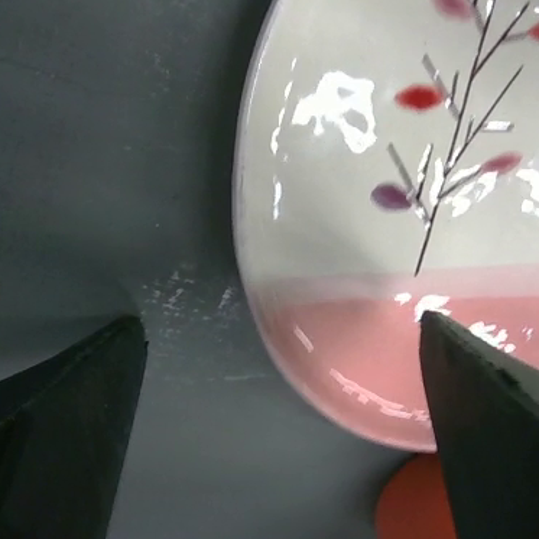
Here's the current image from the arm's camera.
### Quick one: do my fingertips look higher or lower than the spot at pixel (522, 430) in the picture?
Higher.

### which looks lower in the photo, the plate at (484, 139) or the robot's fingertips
The robot's fingertips.

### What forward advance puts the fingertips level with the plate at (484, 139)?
1.7 in.

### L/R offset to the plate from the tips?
Right 2.2 in.

